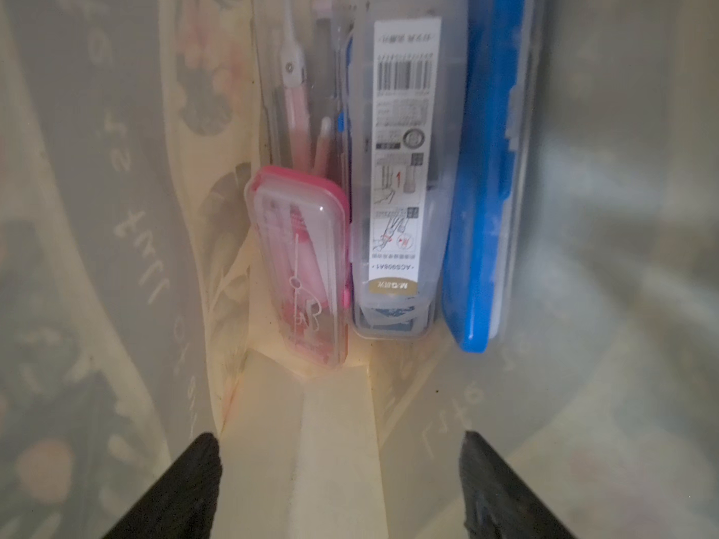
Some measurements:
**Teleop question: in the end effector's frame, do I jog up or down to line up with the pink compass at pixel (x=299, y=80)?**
up

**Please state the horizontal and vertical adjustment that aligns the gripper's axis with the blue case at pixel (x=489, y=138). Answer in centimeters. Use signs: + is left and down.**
-5.7, -6.5

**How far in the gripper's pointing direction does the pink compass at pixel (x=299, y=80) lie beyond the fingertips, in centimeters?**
15.3

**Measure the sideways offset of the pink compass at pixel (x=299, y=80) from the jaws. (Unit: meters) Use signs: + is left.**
0.023

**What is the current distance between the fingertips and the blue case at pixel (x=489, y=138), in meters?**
0.111

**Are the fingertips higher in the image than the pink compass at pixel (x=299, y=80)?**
nope

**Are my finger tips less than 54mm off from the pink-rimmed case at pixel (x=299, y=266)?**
nope

